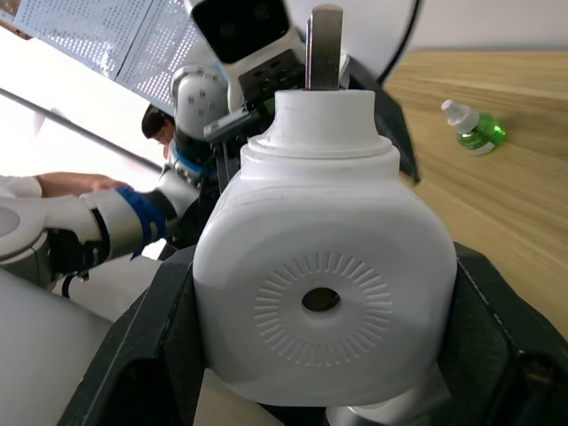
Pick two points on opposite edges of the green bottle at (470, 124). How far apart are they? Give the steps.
True size ≈ 3.6 cm
Opposite edges: (458, 141), (479, 114)
Apparent size = √((479 − 458)² + (141 − 114)²) = 34 px
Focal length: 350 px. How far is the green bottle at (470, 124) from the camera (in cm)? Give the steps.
Depth = focal length × true size ÷ apparent size = 350 × 3.6 ÷ 34 = 37.1 cm
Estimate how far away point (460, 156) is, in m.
0.421
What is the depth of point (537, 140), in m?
0.346
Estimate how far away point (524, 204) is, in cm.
32.8
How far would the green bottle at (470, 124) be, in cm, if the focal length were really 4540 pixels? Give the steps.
Depth = focal length × true size ÷ apparent size = 4540 × 3.6 ÷ 34 = 480.7 cm
